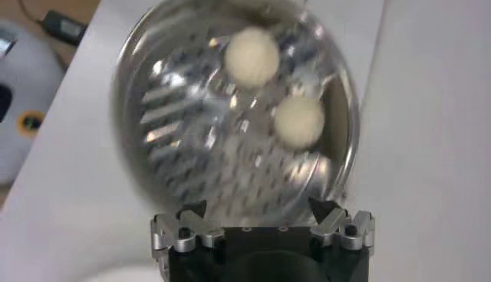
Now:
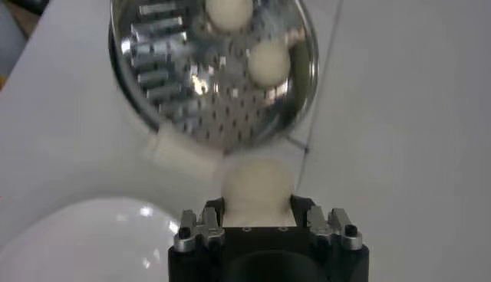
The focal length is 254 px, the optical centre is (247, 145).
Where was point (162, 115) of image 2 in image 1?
[175, 193]
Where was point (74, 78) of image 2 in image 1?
[93, 139]
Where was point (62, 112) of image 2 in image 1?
[81, 175]
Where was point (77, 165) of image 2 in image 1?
[96, 230]
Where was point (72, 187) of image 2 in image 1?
[91, 254]
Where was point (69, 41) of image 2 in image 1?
[87, 100]
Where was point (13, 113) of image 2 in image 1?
[33, 181]
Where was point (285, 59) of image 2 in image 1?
[317, 118]
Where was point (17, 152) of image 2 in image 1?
[37, 222]
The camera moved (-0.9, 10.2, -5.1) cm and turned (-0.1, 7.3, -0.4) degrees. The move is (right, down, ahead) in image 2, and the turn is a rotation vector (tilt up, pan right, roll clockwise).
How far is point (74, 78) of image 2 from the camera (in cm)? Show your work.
Same point in image 1: (93, 139)
Lens distortion: small
With the camera's turn undone = (93, 139) rotated by (0.1, -7.3, 0.4) degrees = (45, 137)
Shift in y = 137 - 78 = 59 px
Pixels from centre = 137 - 145 = -8 px
Depth = (focal length * move down - pixels from centre * move ahead) / shift = (254 * 10.2 - (-8) * (-5.1)) / 59 = (2590.8 - 40.8) / 59 = 2550 / 59 = 43.2 cm
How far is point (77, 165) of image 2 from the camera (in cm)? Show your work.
Same point in image 1: (96, 230)
Lens distortion: small
With the camera's turn undone = (96, 230) rotated by (0.1, -7.3, 0.4) degrees = (48, 236)
Shift in y = 236 - 165 = 71 px
Pixels from centre = 236 - 145 = 91 px
Depth = (focal length * move down - pixels from centre * move ahead) / shift = (254 * 10.2 - 91 * (-5.1)) / 71 = (2590.8 - (-464.1)) / 71 = 3054.9 / 71 = 43.0 cm
